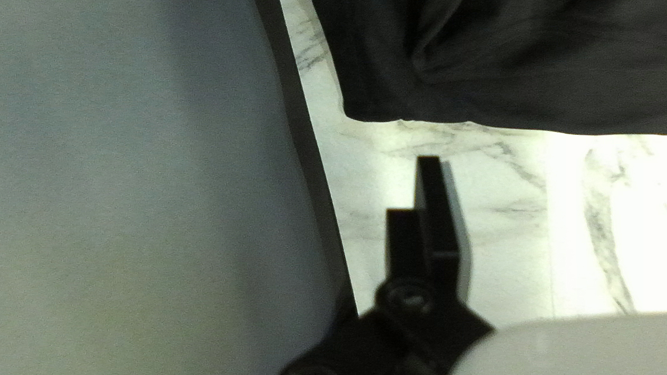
proximity winner the t-shirt at pixel (x=654, y=14) vs point (x=200, y=69): The t-shirt at pixel (x=654, y=14)
d(point (x=106, y=329), the t-shirt at pixel (x=654, y=14)): 0.320m
3D dist point (x=493, y=266) to point (x=368, y=112): 0.142m
true distance point (x=563, y=13) to point (x=76, y=96): 0.248m
range to point (x=493, y=266): 0.423m
